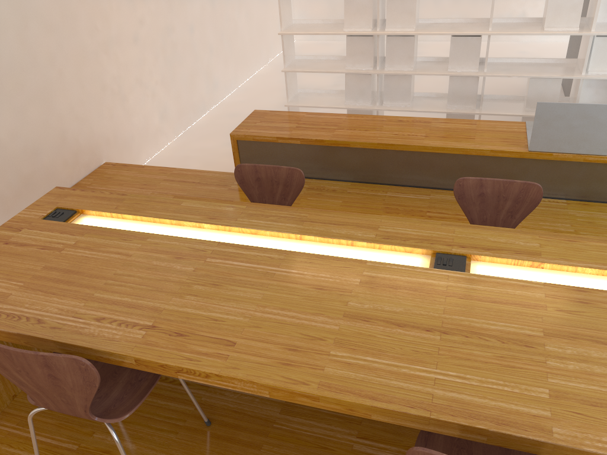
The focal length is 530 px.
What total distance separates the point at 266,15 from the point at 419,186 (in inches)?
194

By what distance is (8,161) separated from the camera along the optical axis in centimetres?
362

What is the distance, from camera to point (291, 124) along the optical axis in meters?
4.12

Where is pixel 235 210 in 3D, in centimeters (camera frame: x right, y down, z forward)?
(-25, -6, 190)

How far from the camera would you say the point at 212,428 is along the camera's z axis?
1841 mm

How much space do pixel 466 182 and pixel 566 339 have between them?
129cm

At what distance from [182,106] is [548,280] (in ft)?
16.0

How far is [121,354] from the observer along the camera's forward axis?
1.34 meters

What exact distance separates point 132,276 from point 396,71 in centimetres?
354

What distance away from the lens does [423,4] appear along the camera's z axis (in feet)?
26.3

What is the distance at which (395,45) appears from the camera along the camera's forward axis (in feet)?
14.8

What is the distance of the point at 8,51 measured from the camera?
3.53 meters

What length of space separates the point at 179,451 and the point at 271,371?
0.75 metres

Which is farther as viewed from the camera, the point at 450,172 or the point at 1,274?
the point at 450,172

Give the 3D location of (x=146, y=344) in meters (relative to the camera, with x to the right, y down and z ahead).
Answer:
(-0.41, 0.30, 1.36)

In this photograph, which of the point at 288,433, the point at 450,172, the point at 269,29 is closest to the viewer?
the point at 288,433

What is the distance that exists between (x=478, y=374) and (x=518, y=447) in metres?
0.17

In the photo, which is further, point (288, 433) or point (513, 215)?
point (513, 215)

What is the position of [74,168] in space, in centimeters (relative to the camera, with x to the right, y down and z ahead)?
(-185, -48, 424)

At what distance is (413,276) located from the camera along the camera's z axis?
151 cm

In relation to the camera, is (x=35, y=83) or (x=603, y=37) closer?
(x=35, y=83)

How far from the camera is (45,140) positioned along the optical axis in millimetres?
3924

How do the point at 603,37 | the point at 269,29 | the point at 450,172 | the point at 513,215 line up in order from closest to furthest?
1. the point at 513,215
2. the point at 450,172
3. the point at 603,37
4. the point at 269,29
